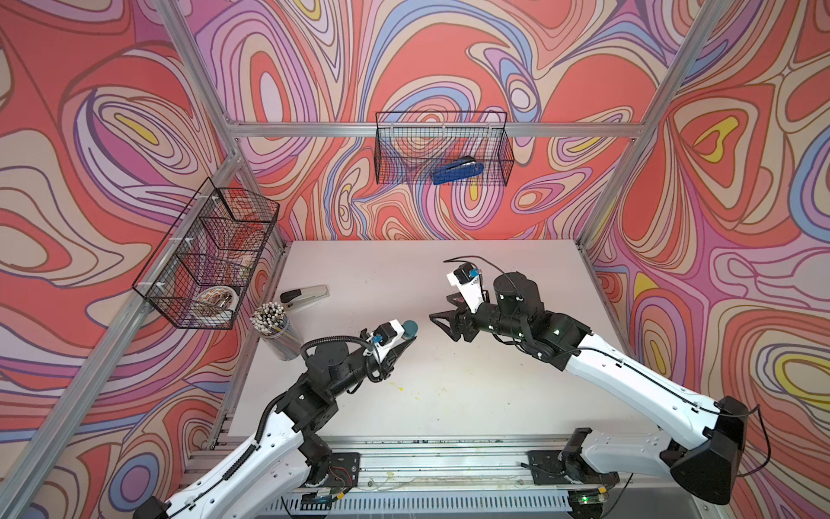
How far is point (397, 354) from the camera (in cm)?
63.3
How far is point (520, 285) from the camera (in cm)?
52.8
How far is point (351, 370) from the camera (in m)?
0.57
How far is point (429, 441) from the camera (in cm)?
81.6
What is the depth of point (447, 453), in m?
0.78
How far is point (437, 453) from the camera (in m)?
0.78
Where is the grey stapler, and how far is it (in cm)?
(311, 294), 104.9 cm
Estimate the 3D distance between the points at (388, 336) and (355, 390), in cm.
19.7
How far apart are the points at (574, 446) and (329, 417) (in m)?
0.51
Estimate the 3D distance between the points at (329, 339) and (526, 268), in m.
0.86
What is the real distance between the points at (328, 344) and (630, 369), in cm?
47.7
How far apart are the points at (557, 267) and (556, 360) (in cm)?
71.9
